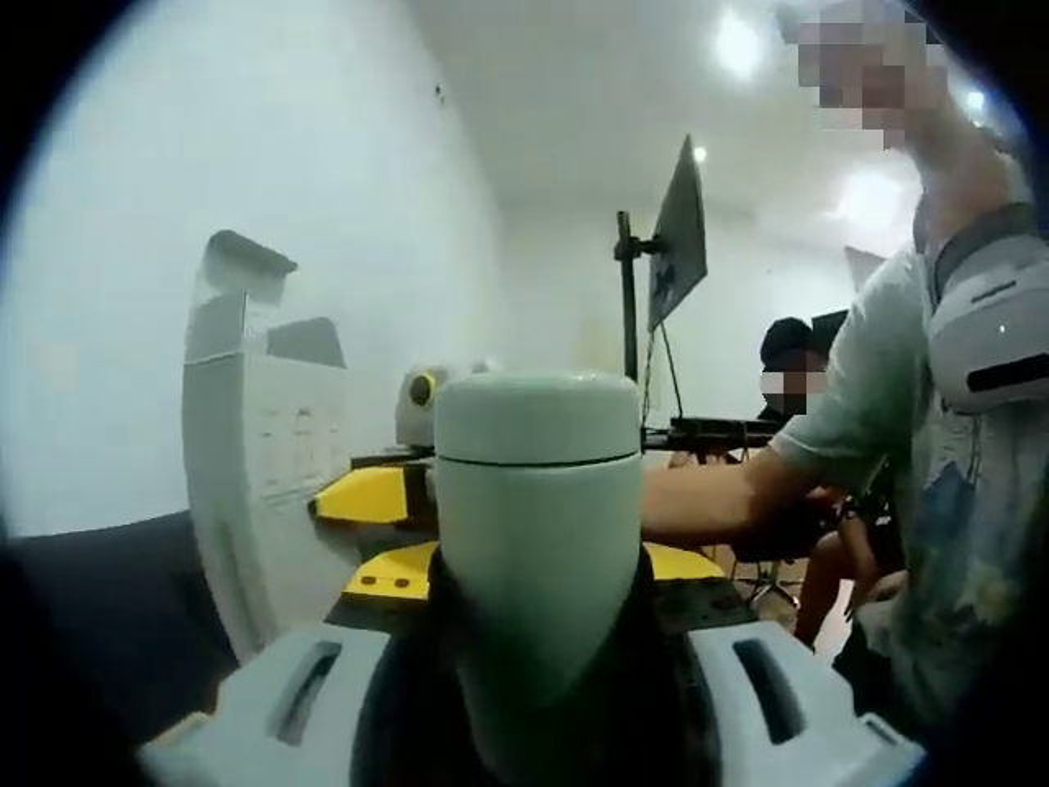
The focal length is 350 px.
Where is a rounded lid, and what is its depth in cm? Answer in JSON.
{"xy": [497, 417], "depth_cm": 7.3}
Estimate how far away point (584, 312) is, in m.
2.301
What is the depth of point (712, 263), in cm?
217.8
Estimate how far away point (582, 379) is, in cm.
7.4
